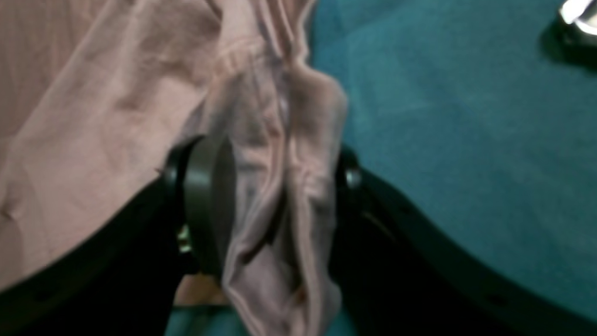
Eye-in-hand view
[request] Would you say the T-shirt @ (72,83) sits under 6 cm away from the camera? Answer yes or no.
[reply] No.
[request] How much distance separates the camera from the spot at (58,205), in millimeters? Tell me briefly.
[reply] The distance between the lens and the spot at (58,205) is 143 mm.
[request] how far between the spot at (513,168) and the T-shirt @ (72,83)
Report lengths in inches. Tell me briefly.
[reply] Between the spot at (513,168) and the T-shirt @ (72,83), the distance is 7 in.
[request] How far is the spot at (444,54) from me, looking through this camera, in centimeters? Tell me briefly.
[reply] From the lens, the spot at (444,54) is about 10 cm away.
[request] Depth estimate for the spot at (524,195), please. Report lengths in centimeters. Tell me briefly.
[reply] The distance between the lens and the spot at (524,195) is 9 cm.
